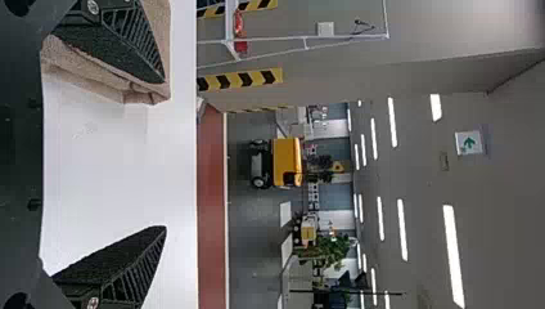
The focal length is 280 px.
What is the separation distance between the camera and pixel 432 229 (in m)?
4.391

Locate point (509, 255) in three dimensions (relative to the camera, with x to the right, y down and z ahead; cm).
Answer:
(215.2, 94.4, 255.7)

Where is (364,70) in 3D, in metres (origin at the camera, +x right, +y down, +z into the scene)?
(0.684, -0.648, 2.173)

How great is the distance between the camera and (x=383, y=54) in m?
2.095

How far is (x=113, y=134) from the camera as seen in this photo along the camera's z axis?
0.394 m

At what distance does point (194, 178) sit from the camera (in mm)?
619

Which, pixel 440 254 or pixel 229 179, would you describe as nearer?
pixel 229 179

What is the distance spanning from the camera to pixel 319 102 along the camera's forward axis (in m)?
2.867

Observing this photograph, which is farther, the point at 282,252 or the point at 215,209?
the point at 282,252

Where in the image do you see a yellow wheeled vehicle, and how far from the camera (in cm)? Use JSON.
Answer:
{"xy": [288, 161], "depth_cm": 423.0}

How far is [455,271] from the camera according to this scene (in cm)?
357.2

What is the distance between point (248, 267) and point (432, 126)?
3.404m

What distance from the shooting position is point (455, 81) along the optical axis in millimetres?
2435

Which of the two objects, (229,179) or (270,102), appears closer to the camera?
(270,102)

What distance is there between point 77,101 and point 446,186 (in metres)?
4.330

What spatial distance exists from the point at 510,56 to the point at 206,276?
3.025 m

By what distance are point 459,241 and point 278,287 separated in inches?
153.67

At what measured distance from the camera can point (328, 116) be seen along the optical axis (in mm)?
10509
